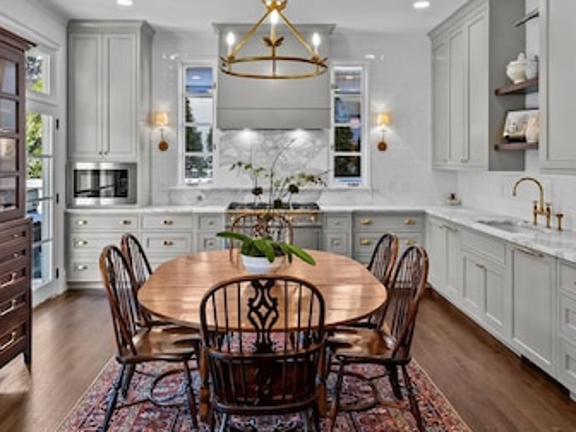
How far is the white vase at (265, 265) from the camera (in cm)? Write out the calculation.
Endpoints: (239, 256), (285, 259)
Physical span ≈ 25.6 cm
Span in pixels = √((285 - 239)² + (259 - 256)²) = 46 px
Focal length ≈ 520 px
Depth = focal length × physical span / span in pixels = 520 × 25.6 / 46 = 289.4 cm
